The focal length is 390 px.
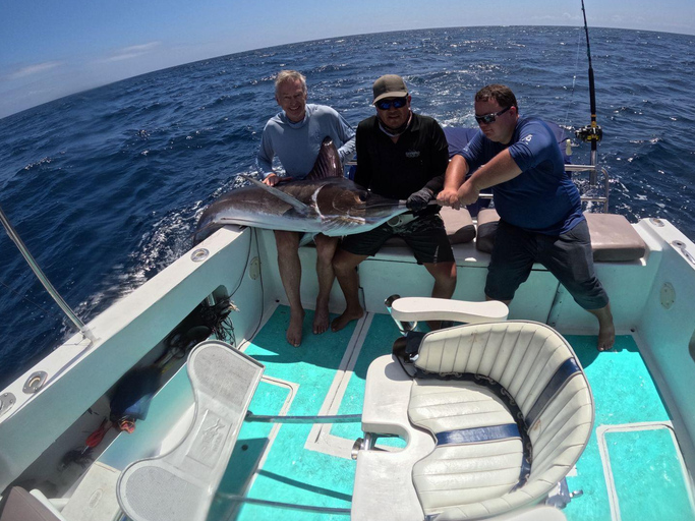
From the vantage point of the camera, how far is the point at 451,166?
7.85ft

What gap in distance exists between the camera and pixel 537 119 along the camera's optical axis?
2.23m

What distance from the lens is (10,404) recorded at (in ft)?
4.47

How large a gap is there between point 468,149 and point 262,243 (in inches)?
61.4

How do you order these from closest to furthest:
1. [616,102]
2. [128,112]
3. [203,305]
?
[203,305] < [616,102] < [128,112]

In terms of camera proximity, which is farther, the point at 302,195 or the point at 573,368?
the point at 302,195

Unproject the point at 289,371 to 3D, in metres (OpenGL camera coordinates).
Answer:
(-0.37, -0.72, -2.52)

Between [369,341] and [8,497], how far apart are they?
74.5 inches

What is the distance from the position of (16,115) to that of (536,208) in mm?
43522

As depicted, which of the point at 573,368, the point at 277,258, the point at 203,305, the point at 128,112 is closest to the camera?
the point at 573,368

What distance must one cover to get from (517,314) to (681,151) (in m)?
8.74

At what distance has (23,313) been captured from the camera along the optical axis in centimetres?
501

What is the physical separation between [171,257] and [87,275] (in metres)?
1.17

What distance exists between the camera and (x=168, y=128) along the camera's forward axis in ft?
41.5

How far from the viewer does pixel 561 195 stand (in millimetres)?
2170

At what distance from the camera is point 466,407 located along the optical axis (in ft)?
5.19

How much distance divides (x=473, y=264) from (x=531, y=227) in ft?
1.35

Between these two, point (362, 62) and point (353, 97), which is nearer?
point (353, 97)

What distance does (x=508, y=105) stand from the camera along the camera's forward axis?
2.08 meters

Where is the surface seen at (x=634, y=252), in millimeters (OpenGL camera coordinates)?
(1681, 45, -2223)

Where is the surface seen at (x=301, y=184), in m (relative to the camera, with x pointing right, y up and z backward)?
(-0.32, 0.54, -2.75)

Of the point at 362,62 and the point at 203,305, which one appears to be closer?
the point at 203,305

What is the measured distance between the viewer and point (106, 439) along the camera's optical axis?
1.75m
